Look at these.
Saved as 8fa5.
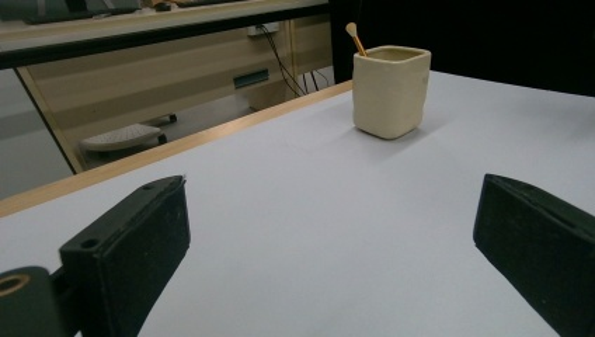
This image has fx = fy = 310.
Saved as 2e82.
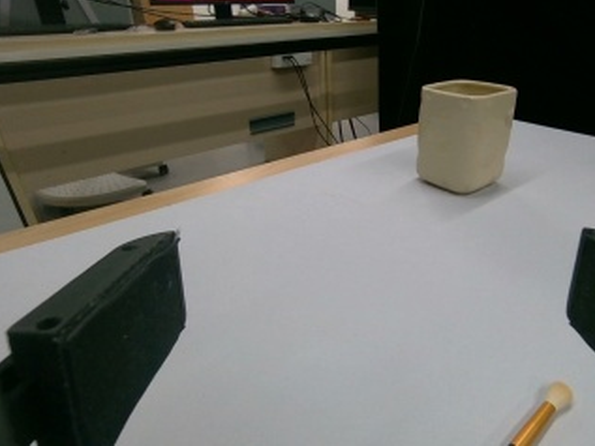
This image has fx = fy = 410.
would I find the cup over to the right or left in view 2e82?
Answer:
right
